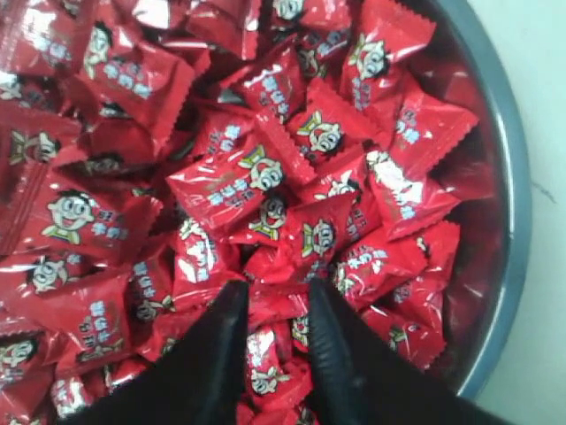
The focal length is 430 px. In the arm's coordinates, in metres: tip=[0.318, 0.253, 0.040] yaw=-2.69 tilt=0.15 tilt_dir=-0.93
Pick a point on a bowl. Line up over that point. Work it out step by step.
Bowl: at (464, 74)
Where the gripper would land: (281, 270)
Gap right in the picture: about 0.054 m
Gap up in the picture: about 0.065 m
Picture right, in the arm's axes = (cos(yaw), sin(yaw)) = (cos(-2.69), sin(-2.69)) = (-0.900, -0.436)
Picture up, in the arm's axes = (-sin(yaw), cos(yaw)) = (0.436, -0.900)
Move = gap right * picture right + gap up * picture up = 0.054 * (-0.900, -0.436) + 0.065 * (0.436, -0.900) = (-0.020, -0.082) m
Goal = tip + move = (0.318, 0.253) + (-0.020, -0.082) = (0.298, 0.171) m
Distance to move = sqrt((-0.020)^2 + (-0.082)^2) = 0.084 m
Lined up before the move (within 0.02 m)? 0.084 >= 0.02, so no
